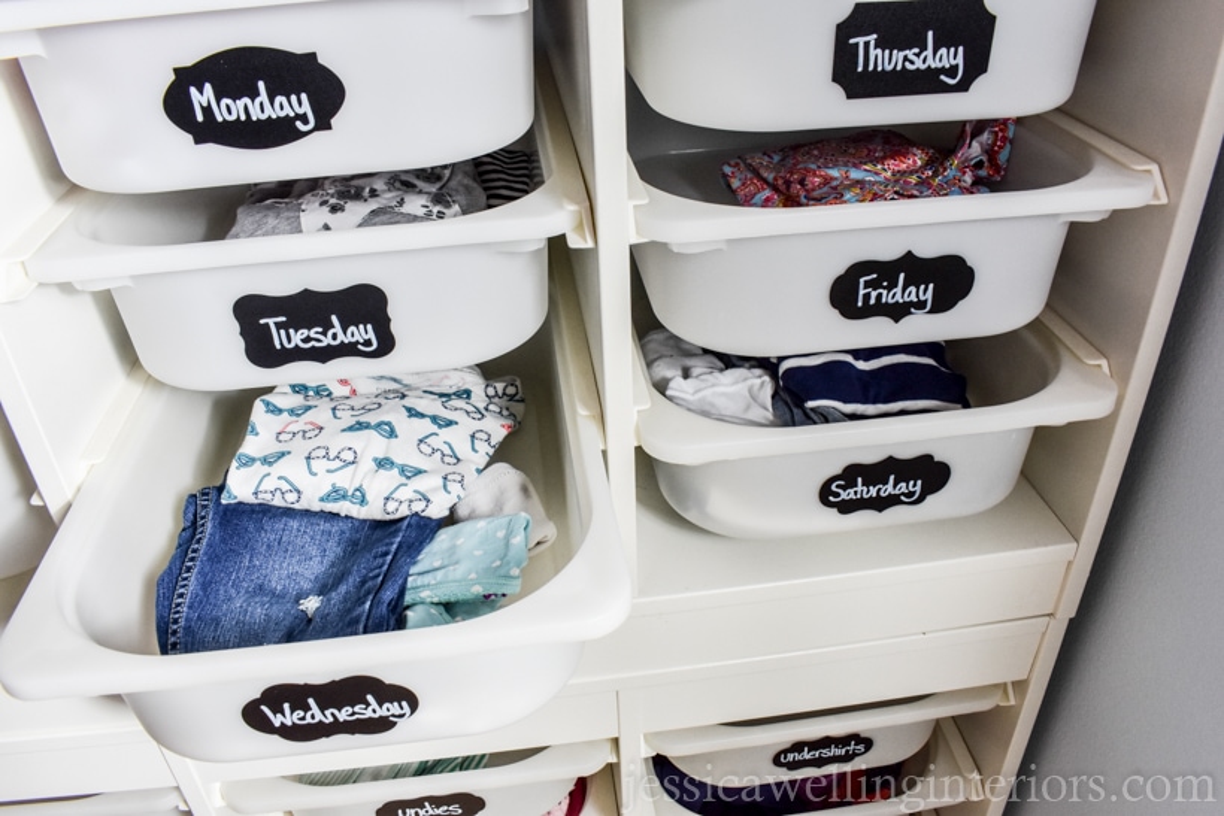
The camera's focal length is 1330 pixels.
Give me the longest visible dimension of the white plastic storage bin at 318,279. 38.5 cm.
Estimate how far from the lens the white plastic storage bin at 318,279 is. 92.0 cm.
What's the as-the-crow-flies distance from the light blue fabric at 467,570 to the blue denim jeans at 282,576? 14.3 cm.
